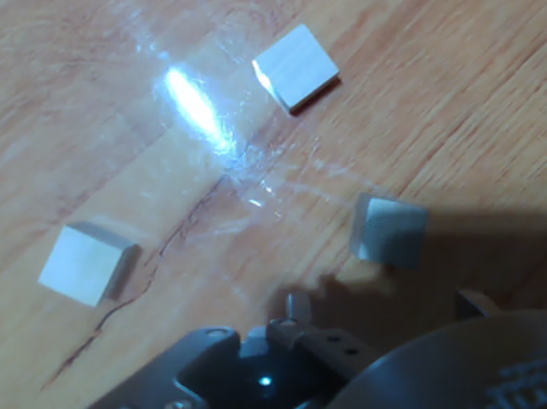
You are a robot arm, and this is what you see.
- open gripper how much for the small pale block seen at [298, 70]?
Options: 0.7 in | 1.3 in
- 1.3 in
